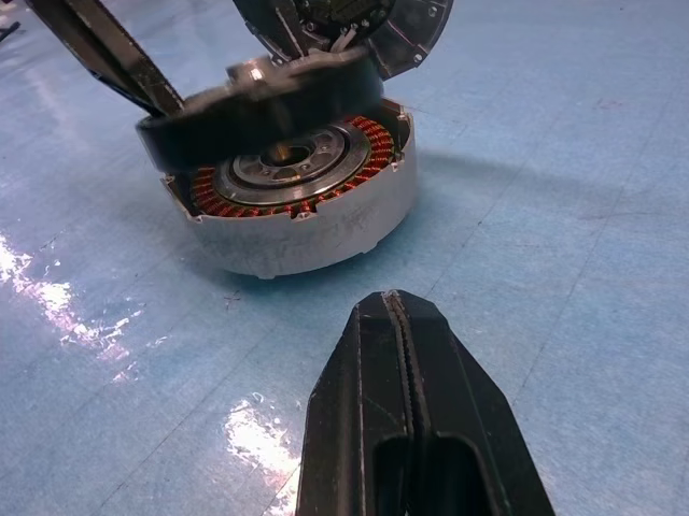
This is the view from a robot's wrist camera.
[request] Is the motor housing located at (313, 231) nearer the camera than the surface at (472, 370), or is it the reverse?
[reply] The surface at (472, 370) sits closer.
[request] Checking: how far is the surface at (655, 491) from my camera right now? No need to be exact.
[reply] Estimated at 9 centimeters.
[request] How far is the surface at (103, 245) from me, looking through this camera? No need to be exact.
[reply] About 20 centimeters.
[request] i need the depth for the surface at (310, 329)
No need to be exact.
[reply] The surface at (310, 329) sits about 14 centimeters away.
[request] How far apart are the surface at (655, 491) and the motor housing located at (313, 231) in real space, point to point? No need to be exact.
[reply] 11 centimeters
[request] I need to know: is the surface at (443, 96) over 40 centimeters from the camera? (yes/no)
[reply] no
